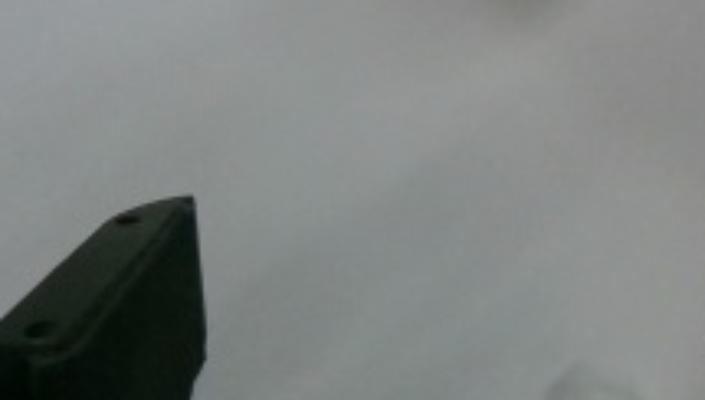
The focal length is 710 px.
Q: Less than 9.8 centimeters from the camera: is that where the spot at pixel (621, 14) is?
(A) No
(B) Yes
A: (A) No
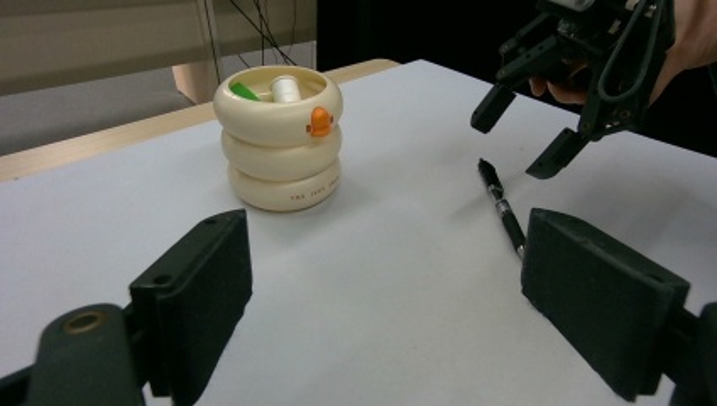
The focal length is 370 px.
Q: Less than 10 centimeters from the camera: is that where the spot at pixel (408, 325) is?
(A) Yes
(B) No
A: (B) No
